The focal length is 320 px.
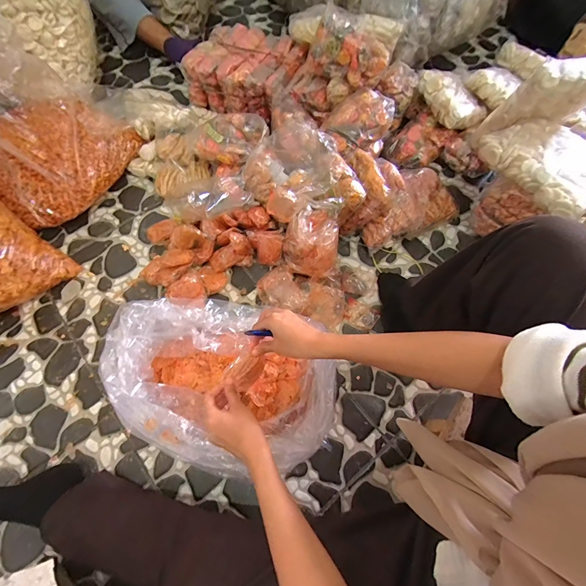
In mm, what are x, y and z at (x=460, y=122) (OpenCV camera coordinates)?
(408, -417, 783)

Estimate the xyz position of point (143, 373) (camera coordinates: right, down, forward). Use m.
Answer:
(-0.272, 0.147, 0.584)

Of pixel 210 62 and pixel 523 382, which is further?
pixel 210 62

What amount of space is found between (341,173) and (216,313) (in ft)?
1.34

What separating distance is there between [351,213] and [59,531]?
0.78 metres

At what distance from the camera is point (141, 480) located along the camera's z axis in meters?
0.62

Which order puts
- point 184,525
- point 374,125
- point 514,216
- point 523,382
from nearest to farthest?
point 523,382 < point 184,525 < point 514,216 < point 374,125

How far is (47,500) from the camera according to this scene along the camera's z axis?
55.3 centimetres

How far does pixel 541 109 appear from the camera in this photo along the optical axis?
0.62m

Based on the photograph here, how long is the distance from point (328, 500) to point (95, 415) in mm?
489

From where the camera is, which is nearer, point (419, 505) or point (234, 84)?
point (419, 505)

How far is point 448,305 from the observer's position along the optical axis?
0.48 meters

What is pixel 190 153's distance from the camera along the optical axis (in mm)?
813

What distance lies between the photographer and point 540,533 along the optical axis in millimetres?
199

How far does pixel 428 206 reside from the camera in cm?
78.6

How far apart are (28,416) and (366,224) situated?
83.2 cm

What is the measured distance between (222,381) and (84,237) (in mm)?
587

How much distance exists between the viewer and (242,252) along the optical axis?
28.77 inches

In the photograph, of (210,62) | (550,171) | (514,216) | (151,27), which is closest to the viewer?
(550,171)

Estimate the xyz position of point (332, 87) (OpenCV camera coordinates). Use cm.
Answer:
(9.4, -48.5, 75.9)

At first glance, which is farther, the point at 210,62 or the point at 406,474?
the point at 210,62

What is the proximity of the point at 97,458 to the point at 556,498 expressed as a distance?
28.25 inches

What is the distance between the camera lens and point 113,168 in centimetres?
81.1
